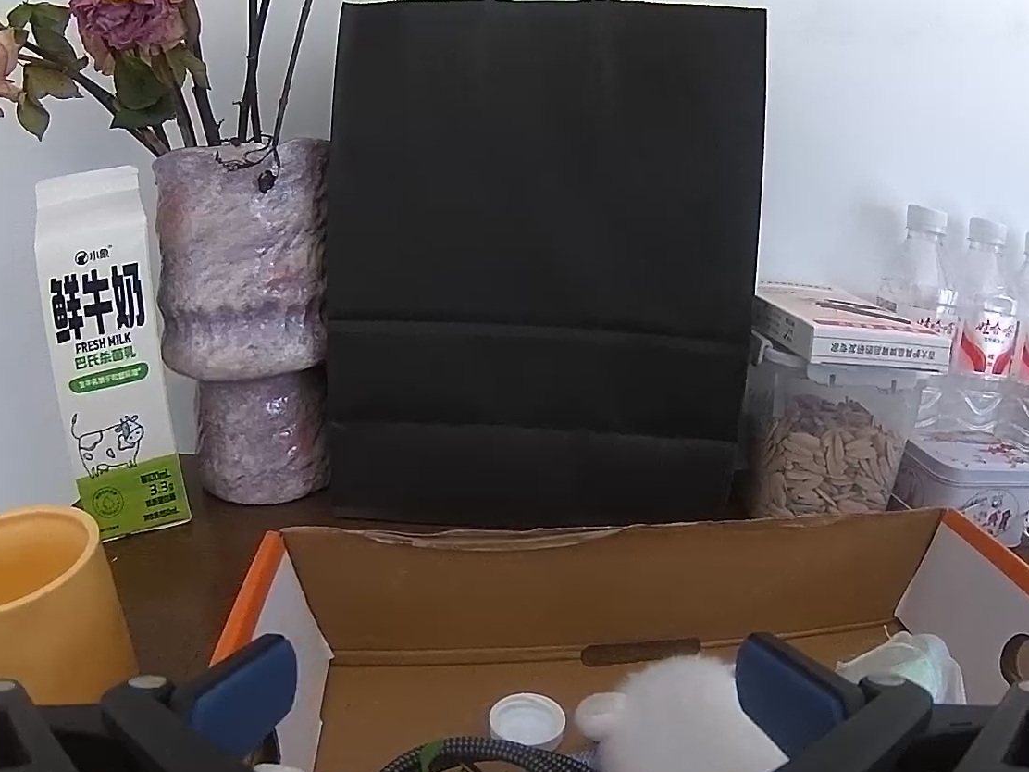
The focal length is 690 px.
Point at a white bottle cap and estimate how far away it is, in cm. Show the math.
Location: (526, 722)
Endpoints: (489, 709), (566, 728)
Size in the image = √((566 - 489)² + (728 - 709)²) = 79 px
Actual size ≈ 3.2 cm
Distance = focal length × actual size / size in the image = 690 × 3.2 / 79 = 27.9 cm
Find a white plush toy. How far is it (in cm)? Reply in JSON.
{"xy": [675, 731], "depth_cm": 16.2}
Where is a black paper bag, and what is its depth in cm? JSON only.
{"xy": [540, 268], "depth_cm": 39.1}
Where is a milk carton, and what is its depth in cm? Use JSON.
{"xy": [105, 352], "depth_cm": 36.1}
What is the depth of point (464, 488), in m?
0.44
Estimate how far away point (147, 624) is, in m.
0.33
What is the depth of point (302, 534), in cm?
27.9
